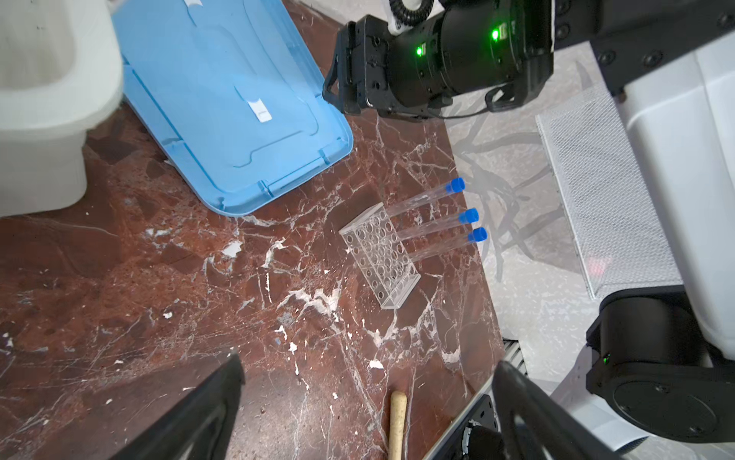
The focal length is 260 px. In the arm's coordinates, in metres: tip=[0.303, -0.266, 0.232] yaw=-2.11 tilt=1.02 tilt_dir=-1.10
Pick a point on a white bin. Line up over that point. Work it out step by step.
White bin: pixel (59, 51)
Going straight down, the gripper lands at: (214, 348)
Offset right in the image ~ -0.109 m
Offset up in the image ~ 0.108 m
Image right, in the arm's axes = (cos(yaw), sin(yaw)) = (cos(-2.11), sin(-2.11)) = (-0.513, -0.858)
Image up, in the arm's axes = (-sin(yaw), cos(yaw)) = (0.858, -0.513)
Move = offset right * image right + offset up * image up = -0.109 * (-0.513, -0.858) + 0.108 * (0.858, -0.513) = (0.149, 0.038) m
New position = tip + move = (0.303, -0.266) + (0.149, 0.038) = (0.452, -0.228) m
Distance to move = sqrt(0.149**2 + 0.038**2) = 0.154 m
Lined up before moving (within 0.02 m)? 0.154 >= 0.02, so no
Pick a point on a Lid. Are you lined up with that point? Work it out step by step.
Lid: pixel (223, 75)
Going straight down, the gripper lands at: (214, 348)
Offset right in the image ~ -0.042 m, after correcting for the viewing angle (in raw pixels, the point is right of the landing spot)
Offset up in the image ~ 0.283 m
Image right, in the arm's axes = (cos(yaw), sin(yaw)) = (cos(-2.11), sin(-2.11)) = (-0.513, -0.858)
Image up, in the arm's axes = (-sin(yaw), cos(yaw)) = (0.858, -0.513)
Move = offset right * image right + offset up * image up = -0.042 * (-0.513, -0.858) + 0.283 * (0.858, -0.513) = (0.264, -0.109) m
New position = tip + move = (0.303, -0.266) + (0.264, -0.109) = (0.567, -0.375) m
Distance to move = sqrt(0.264**2 + (-0.109)**2) = 0.286 m
Lined up (within 0.02 m)? 0.286 >= 0.02, so no
